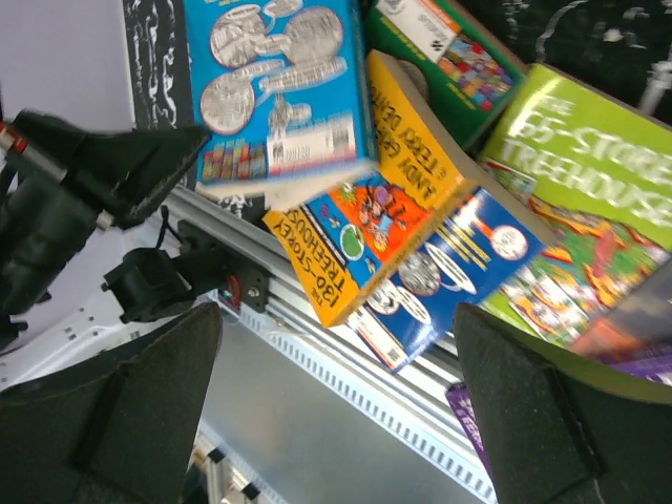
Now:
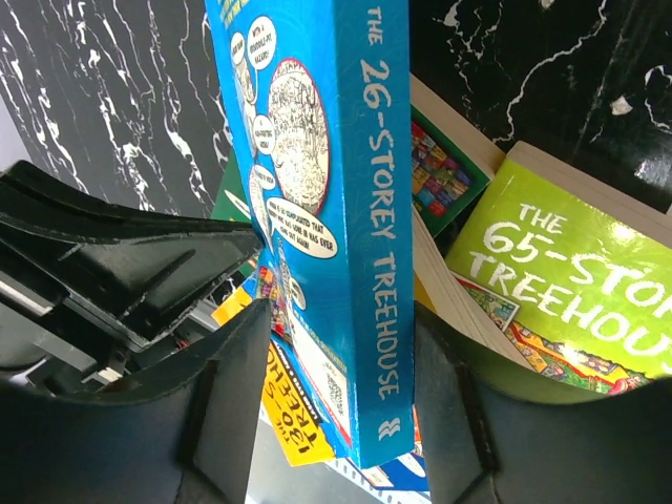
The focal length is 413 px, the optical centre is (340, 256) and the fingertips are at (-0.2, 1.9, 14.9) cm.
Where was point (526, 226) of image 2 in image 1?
[545, 112]
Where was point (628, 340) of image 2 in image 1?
[611, 195]
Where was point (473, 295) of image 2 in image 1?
[500, 175]
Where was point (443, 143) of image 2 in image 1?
[495, 55]
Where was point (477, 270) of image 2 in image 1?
[508, 154]
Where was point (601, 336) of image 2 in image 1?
[592, 195]
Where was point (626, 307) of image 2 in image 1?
[610, 166]
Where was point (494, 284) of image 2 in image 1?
[519, 164]
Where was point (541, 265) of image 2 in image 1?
[553, 142]
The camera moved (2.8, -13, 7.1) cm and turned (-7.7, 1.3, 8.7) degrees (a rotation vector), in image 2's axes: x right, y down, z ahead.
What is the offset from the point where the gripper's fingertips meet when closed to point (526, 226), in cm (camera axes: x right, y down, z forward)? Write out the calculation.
Same point in image 1: (545, 112)
Lens distortion: small
With the camera's turn undone = (545, 112) rotated by (7.7, -1.3, -8.7) degrees = (516, 17)
Disparity in y = 17 - 226 = -209 px
Pixels from centre = 17 - 256 = -239 px
Depth = (focal length * move down - pixels from centre * move ahead) / disparity = (413 * (-13) - (-239) * 7.1) / (-209) = (-5369 - (-1696.9)) / (-209) = -3672.1 / (-209) = 17.6 cm
Right of the camera = (x - centre x) * depth / focal length = (526 - 340) * 17.6 / 413 = 7.9 cm
Down from the camera = (y - centre y) * depth / focal length = (226 - 256) * 17.6 / 413 = -1.3 cm
From the fingertips = (right, down, depth) - fingertips = (7.9, -1.3, 17.6) - (-0.2, 1.9, 14.9) = (8.1, -3.2, 2.7) cm
Between the fingers? no
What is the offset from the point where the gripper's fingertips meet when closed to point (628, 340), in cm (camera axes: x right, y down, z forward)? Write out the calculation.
Same point in image 1: (611, 195)
Lens distortion: small
With the camera's turn undone = (611, 195) rotated by (7.7, -1.3, -8.7) degrees = (590, 97)
Disparity in y = 97 - 340 = -243 px
Pixels from centre = 97 - 256 = -159 px
Depth = (focal length * move down - pixels from centre * move ahead) / disparity = (413 * (-13) - (-159) * 7.1) / (-243) = (-5369 - (-1128.9)) / (-243) = -4240.1 / (-243) = 17.4 cm
Right of the camera: about 12.3 cm
Down from the camera: about 3.6 cm
From the fingertips = (right, down, depth) - fingertips = (12.3, 3.6, 17.4) - (-0.2, 1.9, 14.9) = (12.5, 1.7, 2.5) cm
Between the fingers? no
